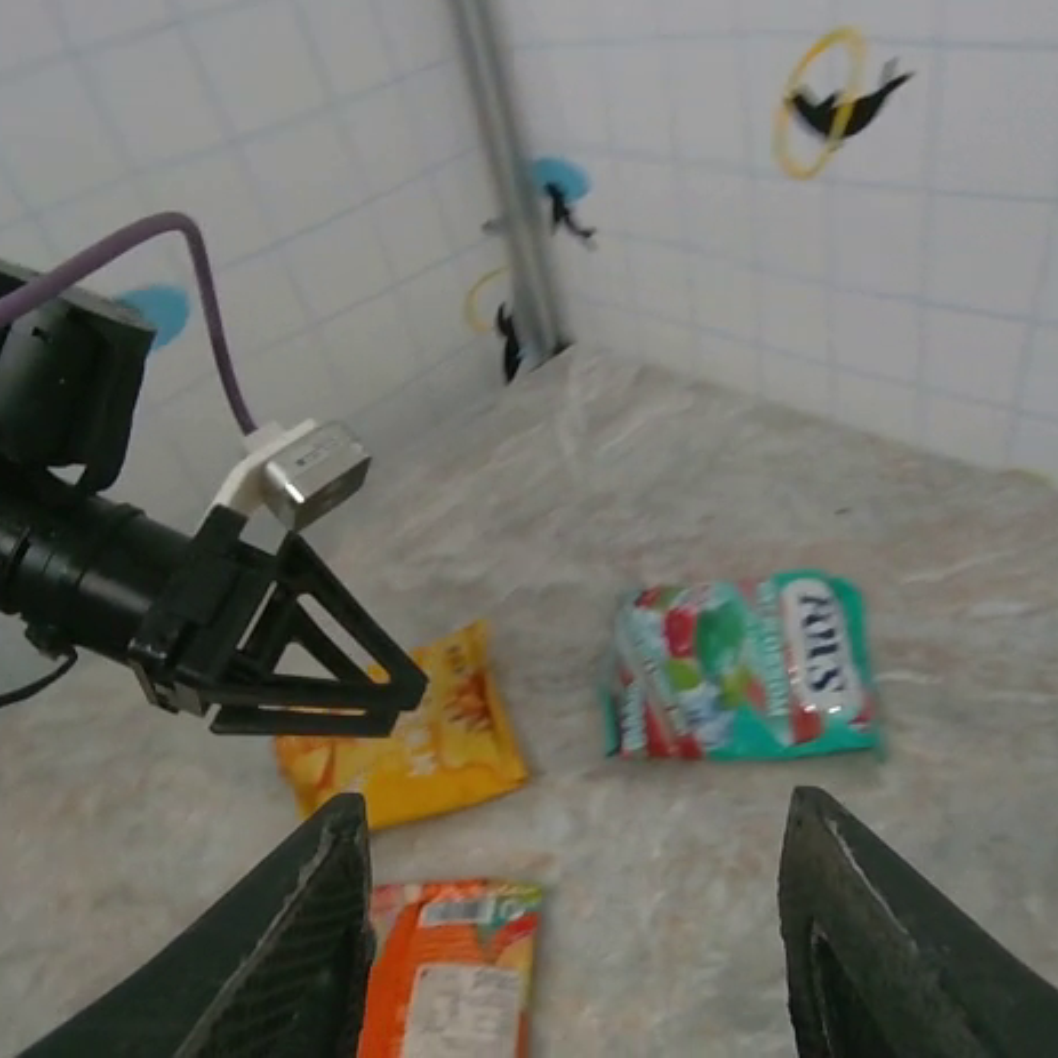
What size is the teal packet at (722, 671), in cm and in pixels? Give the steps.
Physical span ≈ 15.4 cm
Edge pixels: (603, 685), (866, 655)
Apparent span = √((866 - 603)² + (685 - 655)²) = 265 px
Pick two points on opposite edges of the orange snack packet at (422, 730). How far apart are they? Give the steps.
Physical span ≈ 13.6 cm
Edge pixels: (285, 776), (502, 704)
Apparent span = √((502 - 285)² + (776 - 704)²) = 229 px
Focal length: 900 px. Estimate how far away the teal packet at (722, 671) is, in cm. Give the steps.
Depth = focal length · physical span / apparent span = 900 · 15.4 / 265 = 52.3 cm
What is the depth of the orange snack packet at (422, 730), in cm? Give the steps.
Depth = focal length · physical span / apparent span = 900 · 13.6 / 229 = 53.4 cm
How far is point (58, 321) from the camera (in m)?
0.325
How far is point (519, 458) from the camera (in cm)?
78.0
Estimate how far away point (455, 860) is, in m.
0.482
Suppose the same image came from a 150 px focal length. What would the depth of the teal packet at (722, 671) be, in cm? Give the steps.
Depth = focal length · physical span / apparent span = 150 · 15.4 / 265 = 8.7 cm
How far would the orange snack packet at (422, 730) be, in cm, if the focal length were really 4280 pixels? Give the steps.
Depth = focal length · physical span / apparent span = 4280 · 13.6 / 229 = 254.2 cm
